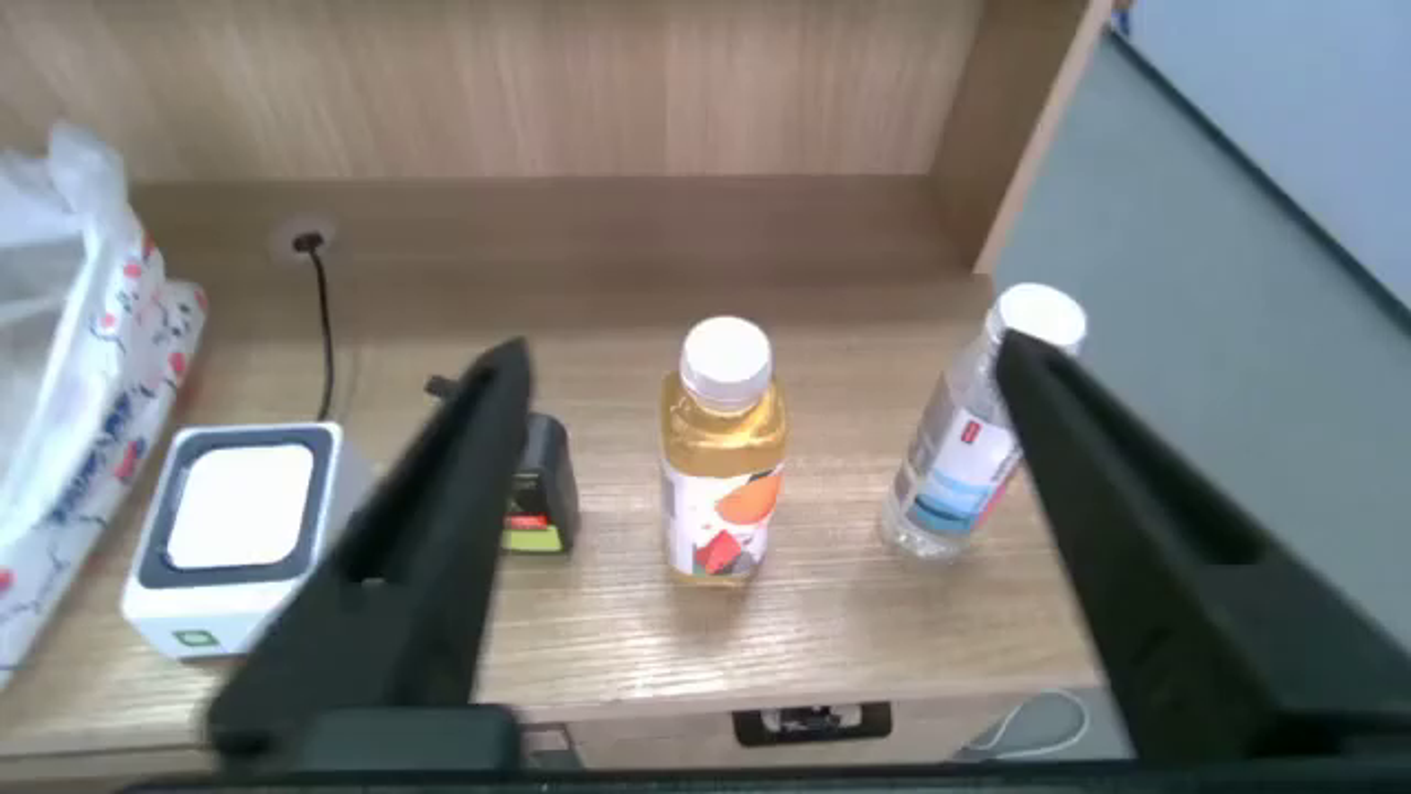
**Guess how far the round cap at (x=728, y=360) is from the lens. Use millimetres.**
Roughly 331 mm.

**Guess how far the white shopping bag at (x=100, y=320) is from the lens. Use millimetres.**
Roughly 444 mm.

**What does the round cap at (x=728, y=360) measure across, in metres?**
0.041 m, roughly.

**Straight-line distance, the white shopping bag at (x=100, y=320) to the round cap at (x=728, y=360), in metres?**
Approximately 0.404 m.

